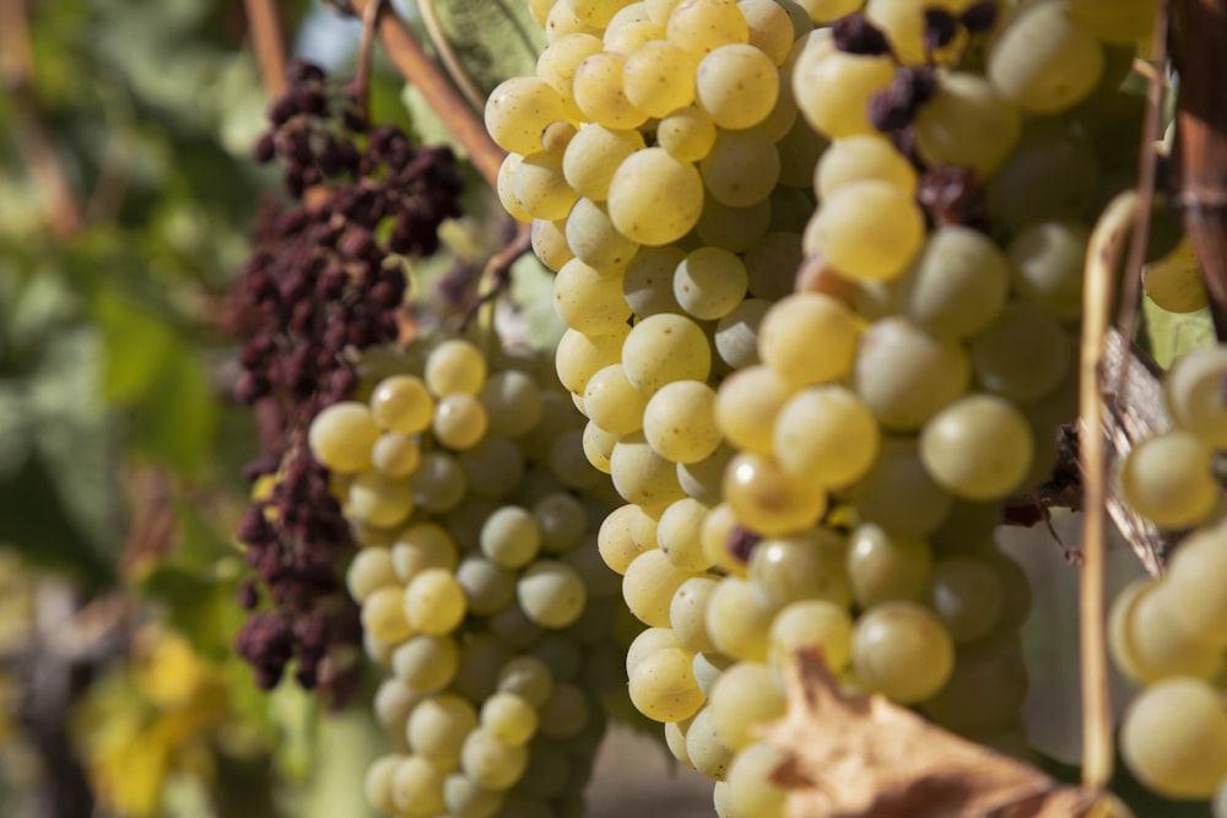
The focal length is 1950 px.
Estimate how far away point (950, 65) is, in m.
0.249
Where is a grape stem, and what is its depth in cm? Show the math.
Location: (1093, 485)
Edges: (1088, 789), (1118, 195)
Apparent span = sqrt((1118 - 1088)^2 + (789 - 195)^2) = 595 px
True span: about 7.0 cm
Distance from the camera = focal length * true span / apparent span = 1950 * 7.0 / 595 = 22.9 cm
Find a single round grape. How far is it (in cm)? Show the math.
Location: (902, 651)
Edges: (858, 619), (945, 682)
Apparent span = sqrt((945 - 858)^2 + (682 - 619)^2) = 107 px
True span: about 1.3 cm
Distance from the camera = focal length * true span / apparent span = 1950 * 1.3 / 107 = 23.7 cm
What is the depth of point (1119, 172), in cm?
25.3
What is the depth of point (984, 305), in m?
0.233
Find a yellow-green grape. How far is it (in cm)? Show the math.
Location: (866, 231)
Edges: (804, 236), (923, 226)
Apparent span = sqrt((923 - 804)^2 + (236 - 226)^2) = 119 px
True span: about 1.4 cm
Distance from the camera = focal length * true span / apparent span = 1950 * 1.4 / 119 = 22.9 cm
